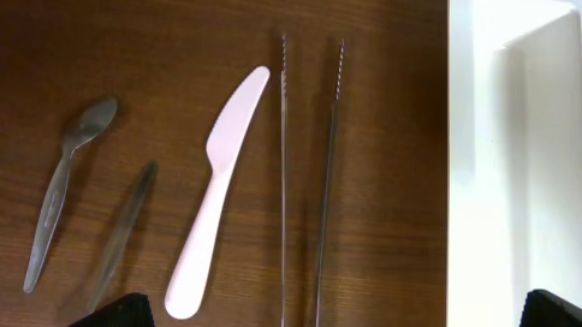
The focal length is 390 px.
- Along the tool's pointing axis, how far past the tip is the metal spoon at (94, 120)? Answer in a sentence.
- In the gripper's forward direction, the gap from the tips to the metal spoon at (94, 120) measures 0.174 m.
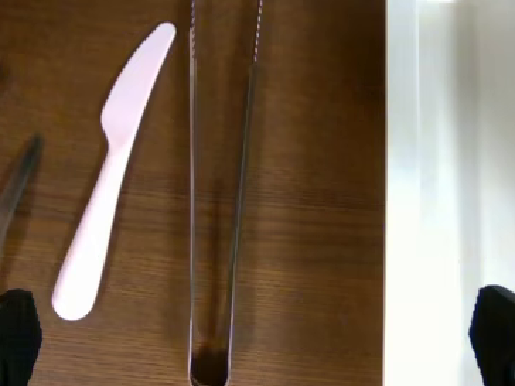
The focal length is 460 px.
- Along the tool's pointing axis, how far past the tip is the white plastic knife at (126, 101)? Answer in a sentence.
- In the gripper's forward direction, the gap from the tips to the white plastic knife at (126, 101) measures 0.177 m.
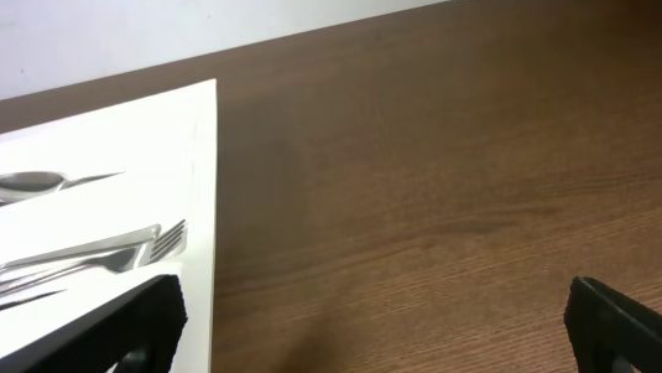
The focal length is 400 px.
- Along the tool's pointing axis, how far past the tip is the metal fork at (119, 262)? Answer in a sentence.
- In the gripper's forward direction, the gap from the tips to the metal fork at (119, 262) measures 0.163 m.
